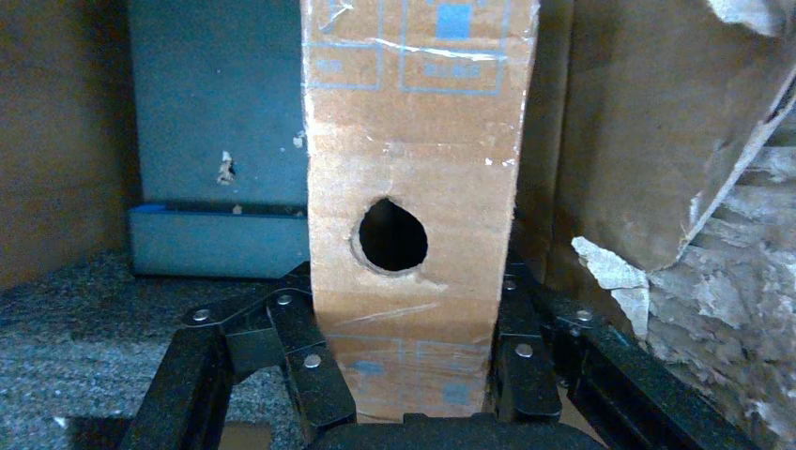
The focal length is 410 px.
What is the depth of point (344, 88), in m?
0.090
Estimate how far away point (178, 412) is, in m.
0.075
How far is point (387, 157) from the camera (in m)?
0.094
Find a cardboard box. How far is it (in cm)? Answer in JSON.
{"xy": [419, 63], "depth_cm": 8.7}
